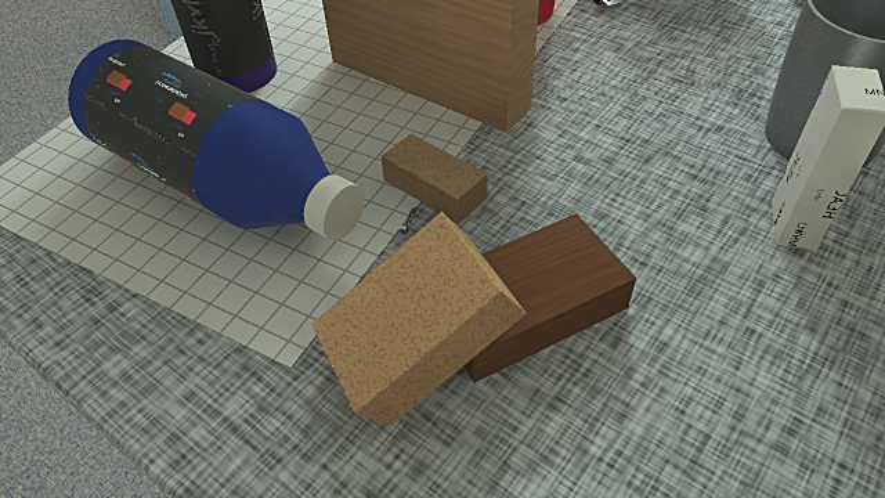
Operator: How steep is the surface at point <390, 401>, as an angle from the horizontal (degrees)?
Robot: ~90 deg
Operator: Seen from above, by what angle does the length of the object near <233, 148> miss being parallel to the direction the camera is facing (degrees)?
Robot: ~52 deg
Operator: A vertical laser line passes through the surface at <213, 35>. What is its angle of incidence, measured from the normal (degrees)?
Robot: ~90 deg
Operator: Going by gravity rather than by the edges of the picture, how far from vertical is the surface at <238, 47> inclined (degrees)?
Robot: ~0 deg
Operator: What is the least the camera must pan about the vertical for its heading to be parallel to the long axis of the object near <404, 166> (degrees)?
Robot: ~47 deg
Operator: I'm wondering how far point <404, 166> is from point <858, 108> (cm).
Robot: ~22 cm
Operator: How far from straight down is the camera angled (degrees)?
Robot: ~42 deg
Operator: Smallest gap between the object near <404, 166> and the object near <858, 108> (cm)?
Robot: ~15 cm
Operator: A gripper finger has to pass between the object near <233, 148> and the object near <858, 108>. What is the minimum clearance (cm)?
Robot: ~21 cm
